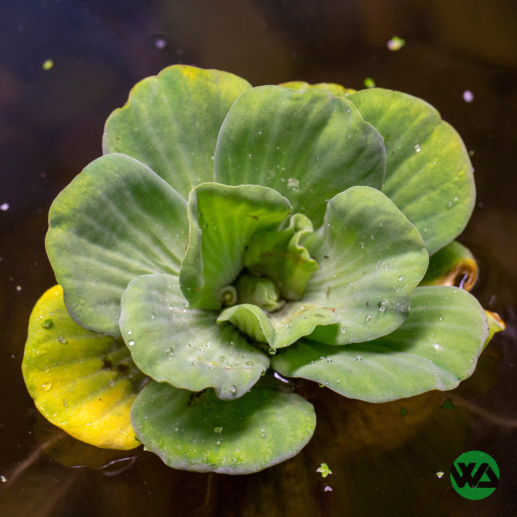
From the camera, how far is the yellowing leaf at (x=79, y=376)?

About 17.1 centimeters

